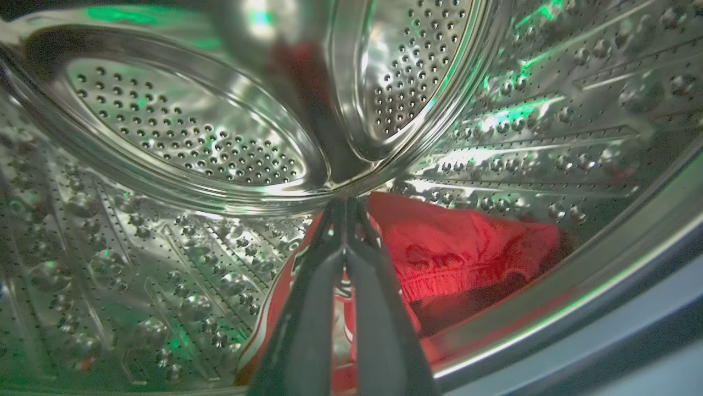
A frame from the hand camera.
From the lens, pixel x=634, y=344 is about 11.5 cm away.
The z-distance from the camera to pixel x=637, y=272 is 12.5 cm.
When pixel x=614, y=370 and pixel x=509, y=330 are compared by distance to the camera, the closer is pixel x=614, y=370.
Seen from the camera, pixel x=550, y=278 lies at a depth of 16.2 cm.
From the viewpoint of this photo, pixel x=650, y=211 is 13.2 cm away.
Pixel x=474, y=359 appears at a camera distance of 15.9 cm.
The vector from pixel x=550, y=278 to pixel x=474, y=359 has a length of 6.8 cm.
